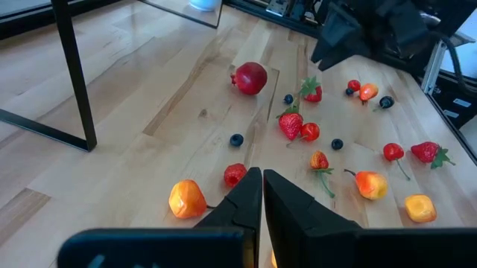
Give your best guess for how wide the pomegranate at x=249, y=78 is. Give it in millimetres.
49 millimetres
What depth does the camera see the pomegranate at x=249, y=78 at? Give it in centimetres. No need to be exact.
36 centimetres
